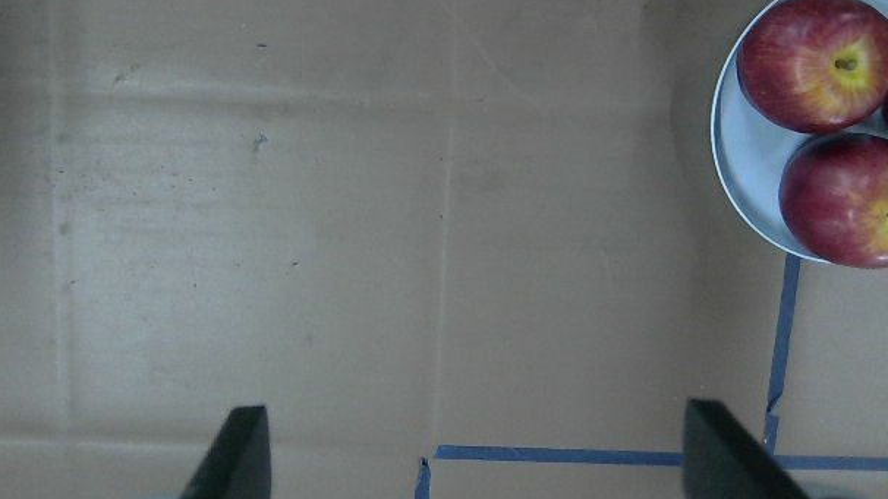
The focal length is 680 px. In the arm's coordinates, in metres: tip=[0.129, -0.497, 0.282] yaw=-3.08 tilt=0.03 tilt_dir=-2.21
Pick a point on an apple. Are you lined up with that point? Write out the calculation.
Apple: pixel (815, 56)
Where the gripper would land: (435, 231)
Offset right in the picture: about 0.201 m
Offset up in the picture: about 0.103 m
Picture right, in the arm's axes = (cos(yaw), sin(yaw)) = (cos(-3.08), sin(-3.08)) = (-0.998, -0.062)
Picture up, in the arm's axes = (-sin(yaw), cos(yaw)) = (0.062, -0.998)
Move = offset right * picture right + offset up * picture up = 0.201 * (-0.998, -0.062) + 0.103 * (0.062, -0.998) = (-0.194, -0.115) m
Goal = tip + move = (0.129, -0.497) + (-0.194, -0.115) = (-0.065, -0.612) m
Length of the move = sqrt((-0.194)^2 + (-0.115)^2) = 0.226 m
Lined up (within 0.02 m)? 0.226 >= 0.02, so no
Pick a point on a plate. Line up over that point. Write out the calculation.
Plate: pixel (752, 148)
Where the gripper would land: (435, 231)
Offset right in the picture: about 0.201 m
Offset up in the picture: about 0.051 m
Picture right, in the arm's axes = (cos(yaw), sin(yaw)) = (cos(-3.08), sin(-3.08)) = (-0.998, -0.062)
Picture up, in the arm's axes = (-sin(yaw), cos(yaw)) = (0.062, -0.998)
Move = offset right * picture right + offset up * picture up = 0.201 * (-0.998, -0.062) + 0.051 * (0.062, -0.998) = (-0.197, -0.063) m
Goal = tip + move = (0.129, -0.497) + (-0.197, -0.063) = (-0.068, -0.560) m
Length of the move = sqrt((-0.197)^2 + (-0.063)^2) = 0.207 m
Already lined up (within 0.02 m)? 0.207 >= 0.02, so no
